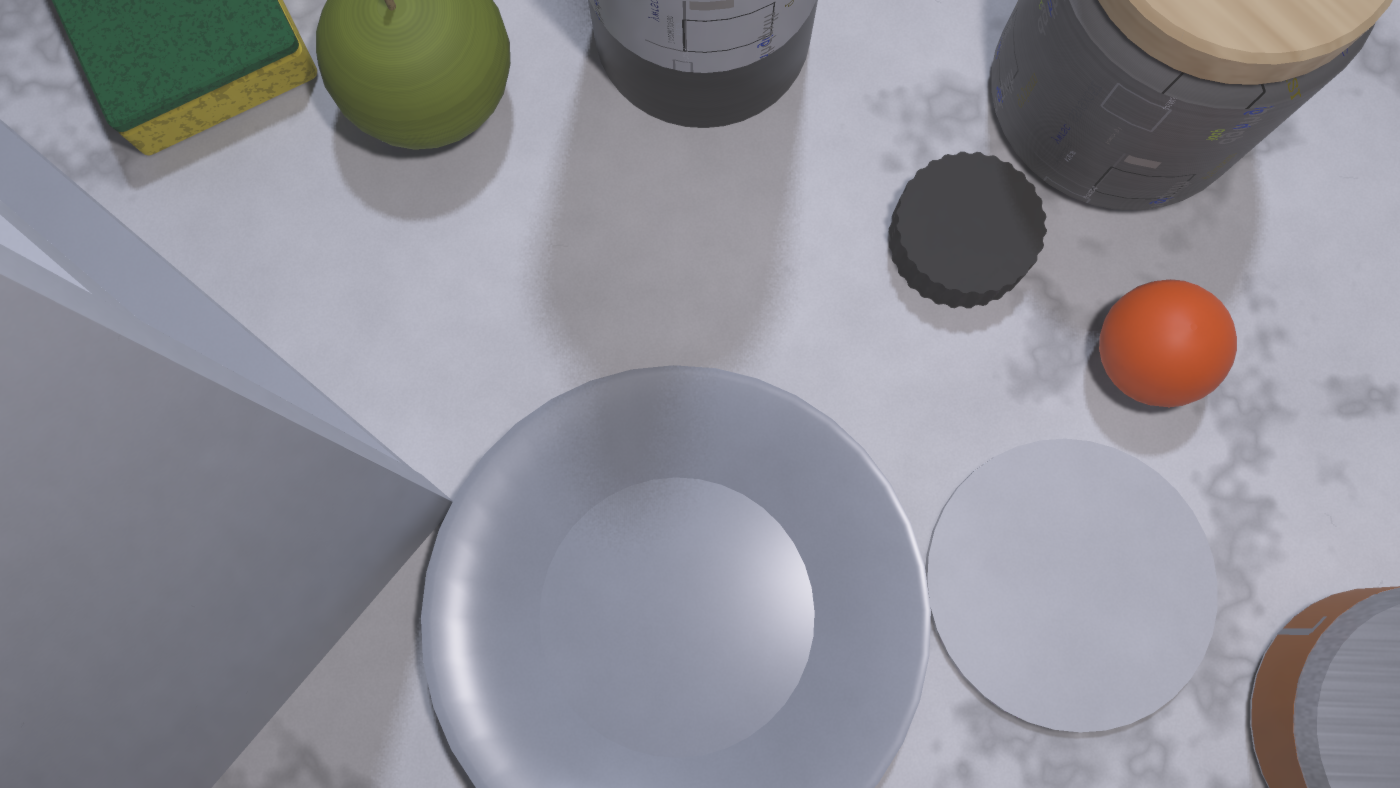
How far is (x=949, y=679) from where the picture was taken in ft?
1.16

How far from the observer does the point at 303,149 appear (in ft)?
1.28

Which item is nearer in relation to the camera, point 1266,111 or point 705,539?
point 1266,111

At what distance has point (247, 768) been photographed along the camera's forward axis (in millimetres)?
350

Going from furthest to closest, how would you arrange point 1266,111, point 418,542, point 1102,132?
point 418,542 > point 1102,132 > point 1266,111

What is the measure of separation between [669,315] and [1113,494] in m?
0.15

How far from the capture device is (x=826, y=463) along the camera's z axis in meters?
0.35

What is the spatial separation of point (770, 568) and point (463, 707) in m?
0.10

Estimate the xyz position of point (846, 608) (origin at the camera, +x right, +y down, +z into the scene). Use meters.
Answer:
(0.045, 0.066, 0.350)

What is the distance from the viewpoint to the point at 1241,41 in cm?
28.7

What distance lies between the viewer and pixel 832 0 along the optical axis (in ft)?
1.32

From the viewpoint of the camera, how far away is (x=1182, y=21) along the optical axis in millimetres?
289

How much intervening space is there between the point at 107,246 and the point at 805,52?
23.8 centimetres

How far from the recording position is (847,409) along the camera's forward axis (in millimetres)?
372

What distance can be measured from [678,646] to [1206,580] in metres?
0.17

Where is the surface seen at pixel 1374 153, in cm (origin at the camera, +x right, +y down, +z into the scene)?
(23.1, -8.2, 39.0)

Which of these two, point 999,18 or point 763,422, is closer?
point 763,422
